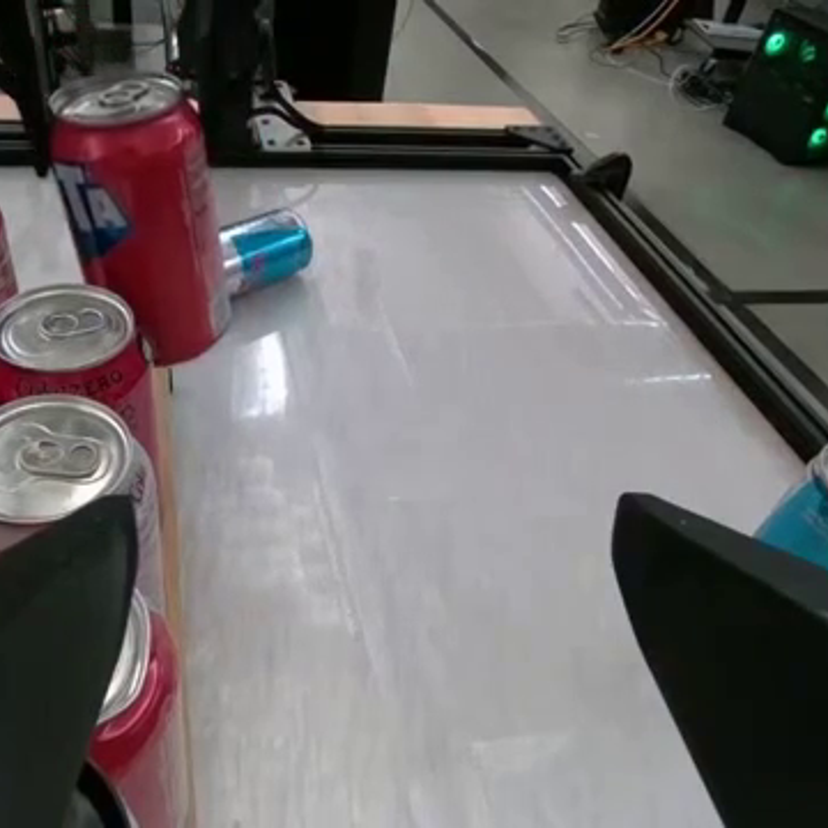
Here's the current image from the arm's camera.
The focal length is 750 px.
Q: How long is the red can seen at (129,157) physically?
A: 11.4 centimeters.
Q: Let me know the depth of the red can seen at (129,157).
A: 27.3 centimeters.
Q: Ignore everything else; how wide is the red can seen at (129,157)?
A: 5.5 centimeters.
